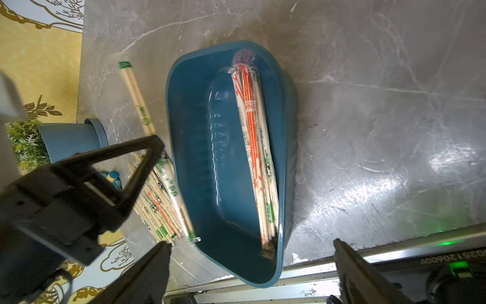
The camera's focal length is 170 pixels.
Ignoring sideways offset, the dark teal plastic tray at (206, 136) is ahead of the fingertips along the gripper's axis by 7.1 inches.
Compared with the jaws, the dark teal plastic tray at (206, 136) is off to the left.
